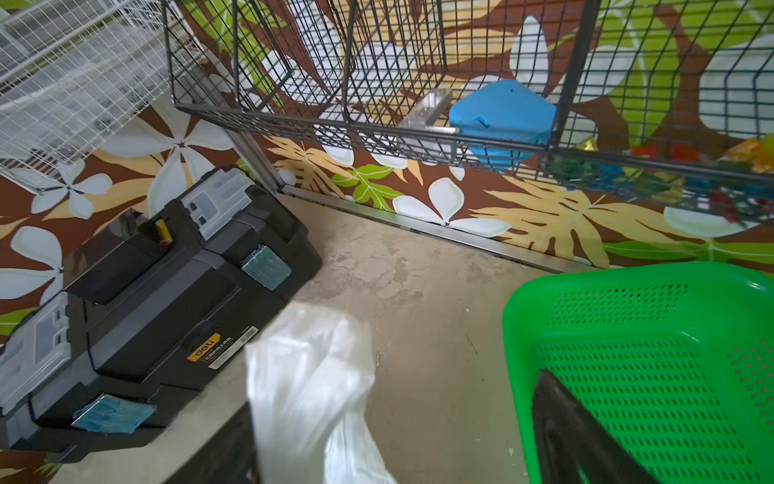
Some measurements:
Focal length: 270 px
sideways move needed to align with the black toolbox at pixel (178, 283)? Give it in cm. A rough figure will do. left by 27
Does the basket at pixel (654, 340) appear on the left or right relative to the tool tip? right
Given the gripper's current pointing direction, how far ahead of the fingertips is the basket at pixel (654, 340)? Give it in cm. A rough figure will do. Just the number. 19
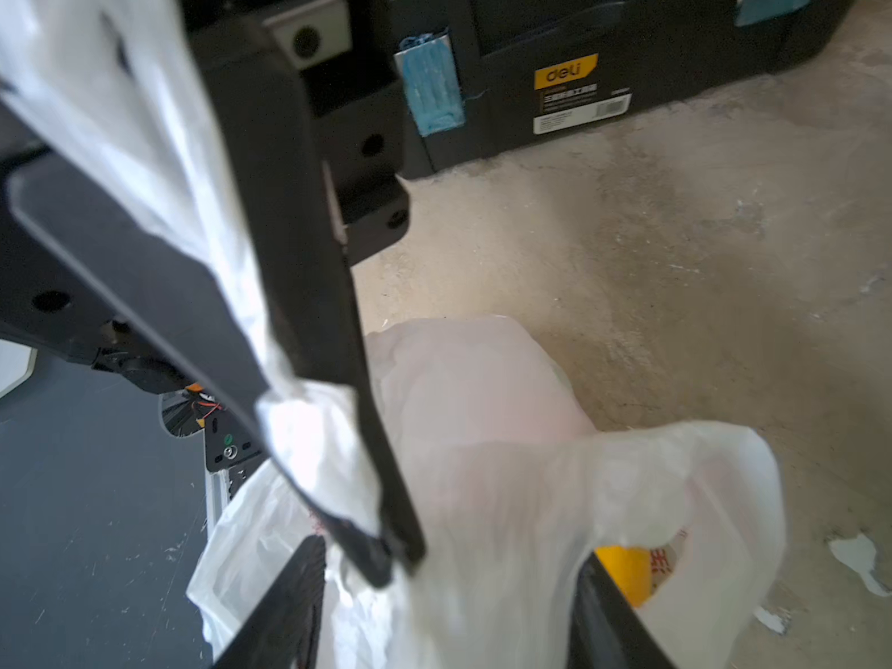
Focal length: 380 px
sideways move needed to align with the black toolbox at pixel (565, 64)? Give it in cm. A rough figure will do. right by 13
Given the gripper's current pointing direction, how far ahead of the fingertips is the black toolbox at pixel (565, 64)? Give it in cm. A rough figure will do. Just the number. 32
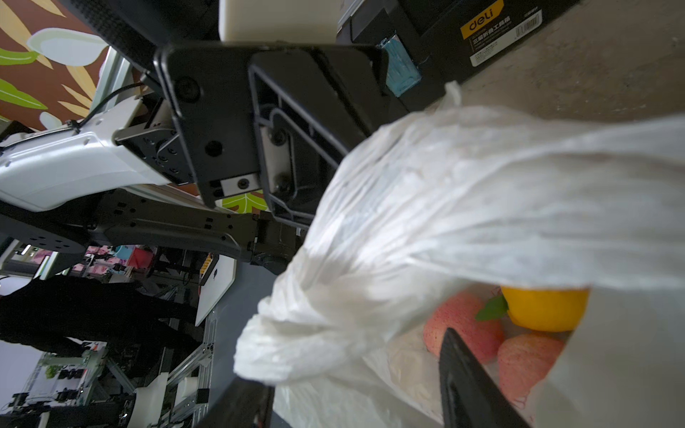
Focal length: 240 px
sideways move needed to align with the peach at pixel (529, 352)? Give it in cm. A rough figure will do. right by 14
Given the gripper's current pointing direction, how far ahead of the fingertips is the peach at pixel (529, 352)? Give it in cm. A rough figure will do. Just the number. 6
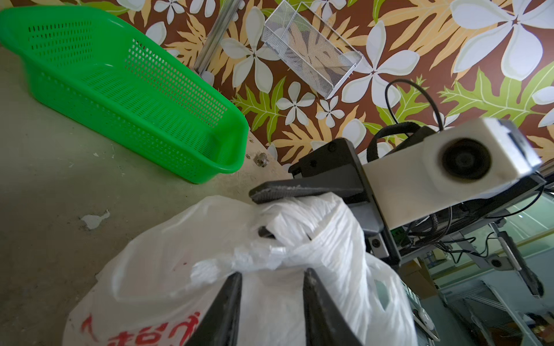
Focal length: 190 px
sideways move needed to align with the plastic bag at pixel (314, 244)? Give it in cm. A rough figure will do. right by 2
